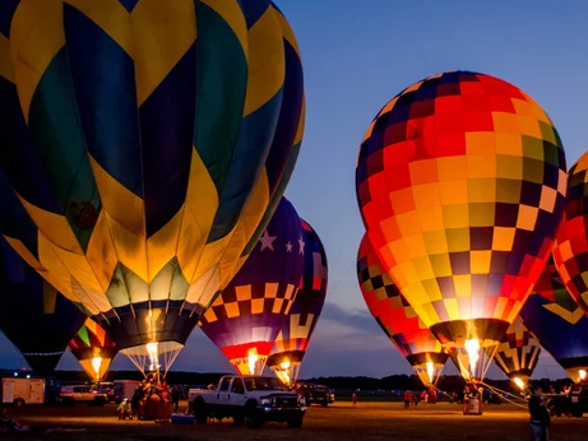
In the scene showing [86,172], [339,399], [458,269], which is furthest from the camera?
[339,399]

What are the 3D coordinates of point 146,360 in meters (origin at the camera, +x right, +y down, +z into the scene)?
(-3.45, 3.26, 19.64)

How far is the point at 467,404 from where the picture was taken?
26.5 m

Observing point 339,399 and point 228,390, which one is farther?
point 339,399

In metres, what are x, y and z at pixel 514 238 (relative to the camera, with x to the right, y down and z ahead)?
(6.74, 0.57, 25.36)

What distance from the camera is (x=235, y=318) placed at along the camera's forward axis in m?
33.6

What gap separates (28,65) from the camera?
1865cm

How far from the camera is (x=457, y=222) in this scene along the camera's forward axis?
83.4 feet

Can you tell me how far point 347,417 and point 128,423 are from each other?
692cm

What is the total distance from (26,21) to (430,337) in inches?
989

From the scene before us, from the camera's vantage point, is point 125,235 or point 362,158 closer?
point 125,235

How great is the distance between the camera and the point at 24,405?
1576 inches

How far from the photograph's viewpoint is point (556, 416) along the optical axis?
1030 inches

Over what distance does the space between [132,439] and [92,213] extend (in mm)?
5666

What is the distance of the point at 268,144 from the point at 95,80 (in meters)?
4.64

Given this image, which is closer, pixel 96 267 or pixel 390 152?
pixel 96 267

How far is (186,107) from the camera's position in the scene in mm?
18629

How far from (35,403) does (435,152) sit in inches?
997

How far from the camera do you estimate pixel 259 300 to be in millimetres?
33592

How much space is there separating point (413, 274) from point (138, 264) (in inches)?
420

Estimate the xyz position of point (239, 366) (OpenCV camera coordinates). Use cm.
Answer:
(-221, 590, 3389)

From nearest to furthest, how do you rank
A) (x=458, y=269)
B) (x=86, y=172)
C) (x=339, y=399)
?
(x=86, y=172), (x=458, y=269), (x=339, y=399)

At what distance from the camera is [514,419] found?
23.1 m
